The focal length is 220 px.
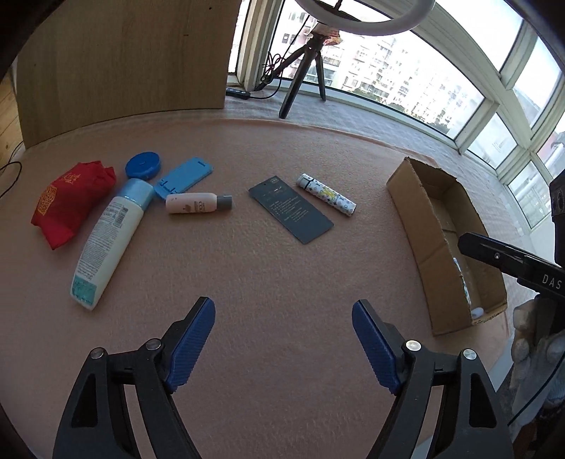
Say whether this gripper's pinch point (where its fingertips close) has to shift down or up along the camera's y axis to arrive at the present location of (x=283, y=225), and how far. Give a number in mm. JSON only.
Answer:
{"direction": "up", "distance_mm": 52}

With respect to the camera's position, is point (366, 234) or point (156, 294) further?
point (366, 234)

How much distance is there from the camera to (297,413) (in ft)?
0.47

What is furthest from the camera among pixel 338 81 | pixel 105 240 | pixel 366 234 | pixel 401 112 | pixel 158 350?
pixel 401 112

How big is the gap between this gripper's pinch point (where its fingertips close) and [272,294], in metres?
0.07

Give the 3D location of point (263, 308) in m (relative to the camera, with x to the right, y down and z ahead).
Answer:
(-0.018, 0.061, 0.188)

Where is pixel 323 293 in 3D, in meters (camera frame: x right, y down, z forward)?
(0.039, 0.053, 0.208)

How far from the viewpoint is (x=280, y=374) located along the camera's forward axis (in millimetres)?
160

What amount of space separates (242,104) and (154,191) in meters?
0.28

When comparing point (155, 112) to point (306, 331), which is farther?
point (155, 112)

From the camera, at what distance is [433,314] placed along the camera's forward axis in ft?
0.71

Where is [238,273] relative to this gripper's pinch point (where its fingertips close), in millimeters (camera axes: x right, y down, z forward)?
(-42, -4, 69)

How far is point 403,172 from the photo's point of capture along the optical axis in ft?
0.91

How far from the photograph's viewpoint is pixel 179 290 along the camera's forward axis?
17.7 centimetres

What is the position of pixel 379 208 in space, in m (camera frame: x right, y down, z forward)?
(0.141, -0.047, 0.294)

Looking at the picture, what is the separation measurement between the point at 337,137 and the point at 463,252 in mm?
319

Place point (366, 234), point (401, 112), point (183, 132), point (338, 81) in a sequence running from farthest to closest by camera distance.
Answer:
point (401, 112) → point (338, 81) → point (183, 132) → point (366, 234)

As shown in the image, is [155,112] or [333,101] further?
[333,101]

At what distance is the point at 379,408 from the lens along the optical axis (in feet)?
0.51

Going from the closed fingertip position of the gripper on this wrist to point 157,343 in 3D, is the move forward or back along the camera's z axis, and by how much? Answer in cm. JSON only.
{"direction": "back", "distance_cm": 6.2}

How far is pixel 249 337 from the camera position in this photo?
0.17 meters

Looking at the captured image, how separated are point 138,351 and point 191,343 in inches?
0.96

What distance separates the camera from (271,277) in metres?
0.20

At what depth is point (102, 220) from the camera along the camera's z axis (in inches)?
6.27

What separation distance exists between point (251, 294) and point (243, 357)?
2.30 inches

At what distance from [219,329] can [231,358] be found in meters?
0.03

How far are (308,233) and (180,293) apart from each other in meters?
0.15
